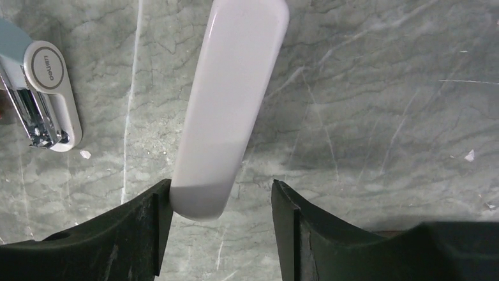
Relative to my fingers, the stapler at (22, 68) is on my left.
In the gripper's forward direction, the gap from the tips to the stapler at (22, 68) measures 34 millimetres.
